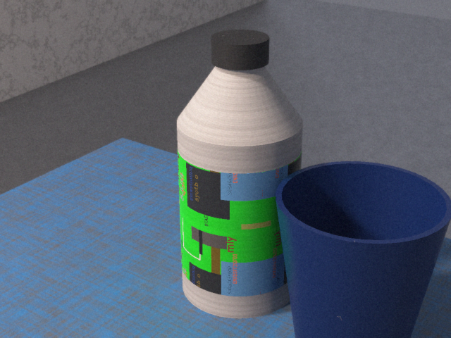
### How far into the scene is the bottle at column 235, row 180, counting from the camera? Round it.
37 cm

### Find the depth of the cup at column 358, row 270. Round it.
32 cm

### Depth check: is the spot at pixel column 313, row 188 in front of the spot at pixel column 63, row 41 from the camera's point of view?
yep

### camera distance: the spot at pixel column 51, row 74 less than the spot at pixel column 184, row 276?
nope

### Where along the depth axis is the spot at pixel column 1, row 127, counting from the camera? Round it.
306 cm

### How much distance separates the camera from the spot at pixel column 285, row 303? Round it.
42 cm

### In this photo, does the spot at pixel column 309, row 163 lie less than 600 cm from the point the shot was taken from?
yep

### How much is the distance from the bottle at column 235, row 180 to the cup at column 358, row 270? Round it.
8 cm

